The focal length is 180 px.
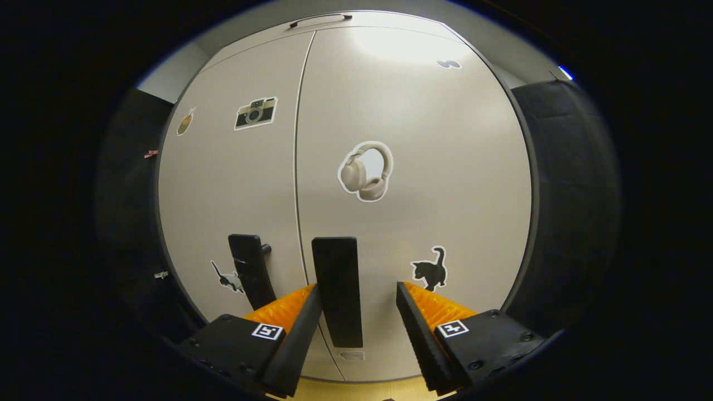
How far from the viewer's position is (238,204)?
0.146 m

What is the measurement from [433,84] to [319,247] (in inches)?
8.00

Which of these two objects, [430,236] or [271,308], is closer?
[271,308]

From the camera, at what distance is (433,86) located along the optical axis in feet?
0.436

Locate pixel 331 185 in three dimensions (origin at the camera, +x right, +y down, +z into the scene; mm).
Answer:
(-21, -18, 144)

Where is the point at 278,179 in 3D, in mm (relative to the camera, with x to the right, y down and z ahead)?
(-69, -25, 144)

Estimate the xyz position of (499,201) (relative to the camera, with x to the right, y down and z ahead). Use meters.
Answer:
(0.145, -0.004, 0.141)

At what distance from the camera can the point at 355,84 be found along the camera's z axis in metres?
0.135

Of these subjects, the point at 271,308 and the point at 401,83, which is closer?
the point at 271,308

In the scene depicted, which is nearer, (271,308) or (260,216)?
(271,308)

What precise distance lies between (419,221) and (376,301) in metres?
0.098

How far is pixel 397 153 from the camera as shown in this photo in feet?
0.461

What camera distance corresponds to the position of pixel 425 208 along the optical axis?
144 mm

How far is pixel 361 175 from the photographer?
0.143 meters

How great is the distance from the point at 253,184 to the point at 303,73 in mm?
143

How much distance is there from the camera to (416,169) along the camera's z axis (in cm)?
14.1

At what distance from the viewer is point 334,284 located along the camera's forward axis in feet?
0.396

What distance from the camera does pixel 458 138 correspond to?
0.137 meters

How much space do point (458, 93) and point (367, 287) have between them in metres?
0.245

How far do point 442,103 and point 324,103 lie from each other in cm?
11.4

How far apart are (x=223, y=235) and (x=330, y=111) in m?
0.179
